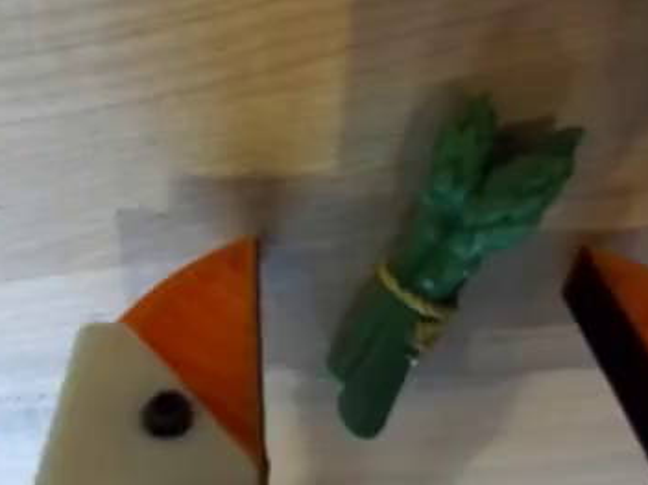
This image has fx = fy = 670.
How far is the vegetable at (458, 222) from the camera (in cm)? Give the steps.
True size ~ 9.1 cm
Edge pixels: (337, 404), (527, 120)
Size in pixels = sqrt((527 - 337)**2 + (404 - 120)**2) = 342 px
Depth = focal length * true size / size in pixels = 670 * 9.1 / 342 = 17.8 cm
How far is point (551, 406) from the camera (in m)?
0.225
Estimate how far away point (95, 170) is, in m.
0.174
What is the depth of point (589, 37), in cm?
15.5
